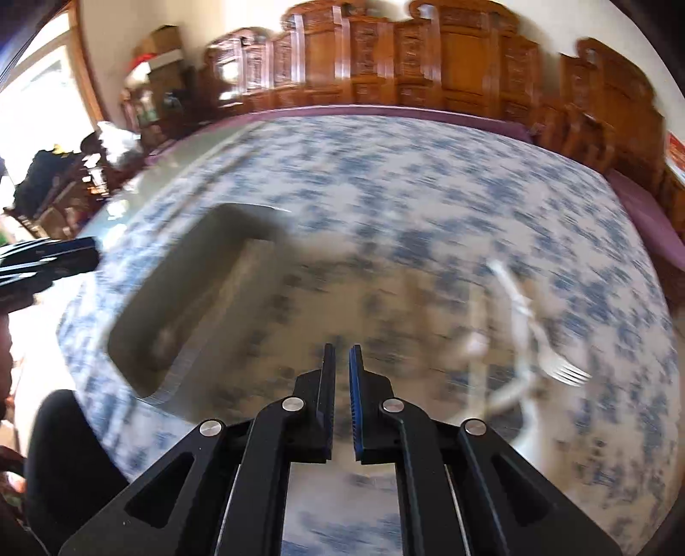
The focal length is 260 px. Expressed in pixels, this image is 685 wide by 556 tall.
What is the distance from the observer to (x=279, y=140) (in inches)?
20.59

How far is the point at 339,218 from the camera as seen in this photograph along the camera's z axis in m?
0.306

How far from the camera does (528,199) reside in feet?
0.985

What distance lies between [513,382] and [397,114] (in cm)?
107.6

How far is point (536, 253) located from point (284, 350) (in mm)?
286

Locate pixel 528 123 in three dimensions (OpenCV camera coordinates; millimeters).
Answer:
(830, -730, 769)

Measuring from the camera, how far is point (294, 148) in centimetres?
47.3

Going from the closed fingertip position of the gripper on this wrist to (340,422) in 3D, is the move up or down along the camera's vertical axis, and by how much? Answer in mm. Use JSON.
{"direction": "down", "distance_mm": 59}

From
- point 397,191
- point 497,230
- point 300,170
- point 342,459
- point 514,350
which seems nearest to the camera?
point 342,459

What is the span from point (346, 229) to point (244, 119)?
4.618 ft

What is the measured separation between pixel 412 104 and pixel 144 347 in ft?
4.287

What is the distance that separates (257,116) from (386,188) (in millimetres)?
1296

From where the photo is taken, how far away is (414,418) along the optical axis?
73 mm

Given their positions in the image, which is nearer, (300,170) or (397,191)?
(397,191)

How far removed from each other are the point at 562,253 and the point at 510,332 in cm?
15.1

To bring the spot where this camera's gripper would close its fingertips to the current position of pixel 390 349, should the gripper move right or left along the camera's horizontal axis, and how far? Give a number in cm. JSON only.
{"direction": "right", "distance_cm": 3.8}

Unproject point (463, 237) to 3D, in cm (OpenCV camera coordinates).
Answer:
(13.5, -5.6, 26.4)

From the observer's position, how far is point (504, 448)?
0.180 ft

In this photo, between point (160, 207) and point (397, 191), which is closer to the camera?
point (397, 191)

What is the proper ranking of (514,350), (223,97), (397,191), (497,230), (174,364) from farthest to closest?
(223,97) > (397,191) > (497,230) > (174,364) > (514,350)

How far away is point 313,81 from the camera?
1.073m

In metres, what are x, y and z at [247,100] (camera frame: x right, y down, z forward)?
(-0.588, -1.186, 1.276)

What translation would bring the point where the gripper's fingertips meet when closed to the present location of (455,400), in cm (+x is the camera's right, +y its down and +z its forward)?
(8.2, 4.5, 3.8)

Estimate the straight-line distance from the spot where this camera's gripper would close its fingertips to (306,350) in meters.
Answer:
0.086

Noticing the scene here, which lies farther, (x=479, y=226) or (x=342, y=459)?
(x=479, y=226)

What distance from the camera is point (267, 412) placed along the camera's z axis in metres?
0.074

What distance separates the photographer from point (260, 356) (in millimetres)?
209
